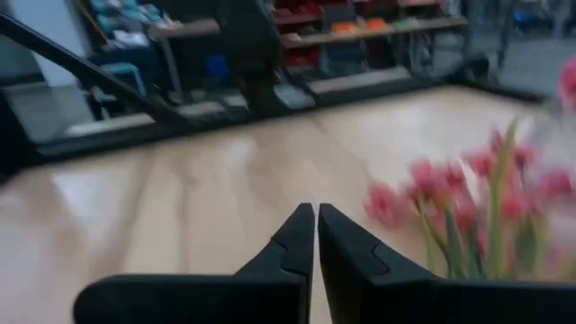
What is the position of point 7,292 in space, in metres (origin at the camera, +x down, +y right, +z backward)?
(0.094, -0.205, -0.211)

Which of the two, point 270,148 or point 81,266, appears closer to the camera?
point 81,266

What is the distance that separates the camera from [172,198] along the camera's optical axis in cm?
30.2

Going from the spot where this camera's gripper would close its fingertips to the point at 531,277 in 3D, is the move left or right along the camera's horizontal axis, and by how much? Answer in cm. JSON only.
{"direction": "right", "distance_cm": 13.3}

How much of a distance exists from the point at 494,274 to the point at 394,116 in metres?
0.302

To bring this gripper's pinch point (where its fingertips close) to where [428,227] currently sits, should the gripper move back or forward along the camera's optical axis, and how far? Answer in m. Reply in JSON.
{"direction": "forward", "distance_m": 0.106}

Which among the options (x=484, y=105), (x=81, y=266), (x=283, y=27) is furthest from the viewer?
(x=283, y=27)

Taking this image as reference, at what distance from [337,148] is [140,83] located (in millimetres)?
2173

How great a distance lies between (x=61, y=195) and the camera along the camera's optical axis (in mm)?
333

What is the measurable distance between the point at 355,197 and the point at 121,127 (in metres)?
0.410

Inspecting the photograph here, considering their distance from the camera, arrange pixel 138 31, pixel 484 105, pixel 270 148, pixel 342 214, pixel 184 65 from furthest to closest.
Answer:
1. pixel 184 65
2. pixel 138 31
3. pixel 484 105
4. pixel 270 148
5. pixel 342 214

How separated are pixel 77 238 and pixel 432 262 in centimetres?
29.3

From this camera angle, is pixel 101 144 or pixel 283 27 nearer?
pixel 101 144

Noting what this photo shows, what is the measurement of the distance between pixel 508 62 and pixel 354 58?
2.087m

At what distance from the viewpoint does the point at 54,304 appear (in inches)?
7.73

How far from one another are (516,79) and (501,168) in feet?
13.006

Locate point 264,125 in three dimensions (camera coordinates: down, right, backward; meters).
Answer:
(-0.061, -0.040, -0.464)

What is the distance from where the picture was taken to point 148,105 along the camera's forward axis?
16.47 inches

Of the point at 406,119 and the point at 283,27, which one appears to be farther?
the point at 283,27

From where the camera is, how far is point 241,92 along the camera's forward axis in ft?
1.563

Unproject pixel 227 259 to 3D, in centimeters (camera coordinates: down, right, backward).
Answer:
(7.2, -4.6, -21.6)

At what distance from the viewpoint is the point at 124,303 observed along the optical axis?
35mm

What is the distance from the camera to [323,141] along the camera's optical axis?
38.8 centimetres

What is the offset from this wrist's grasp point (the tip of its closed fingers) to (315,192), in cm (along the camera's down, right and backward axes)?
(0.9, 1.5, -17.4)

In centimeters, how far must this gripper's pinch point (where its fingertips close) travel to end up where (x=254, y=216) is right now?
16.0

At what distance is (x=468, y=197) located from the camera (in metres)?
0.215

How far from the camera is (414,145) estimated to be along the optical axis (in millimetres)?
348
